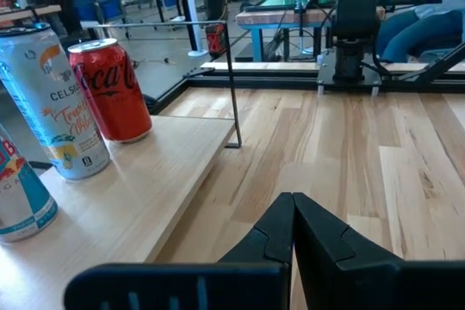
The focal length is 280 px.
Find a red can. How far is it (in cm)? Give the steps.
Pixel: (100, 60)
Endpoints: (91, 41), (135, 140)
Size in pixels = √((135 − 91)² + (140 − 41)²) = 108 px
True size ≈ 12.6 cm
Depth = focal length × true size ÷ size in pixels = 280 × 12.6 ÷ 108 = 32.7 cm
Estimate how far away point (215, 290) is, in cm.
3.6
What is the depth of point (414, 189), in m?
0.331
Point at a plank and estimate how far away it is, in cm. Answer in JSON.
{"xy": [123, 206], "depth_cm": 27.8}
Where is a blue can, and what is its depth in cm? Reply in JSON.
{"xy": [23, 206], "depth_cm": 24.1}
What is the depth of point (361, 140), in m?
0.424
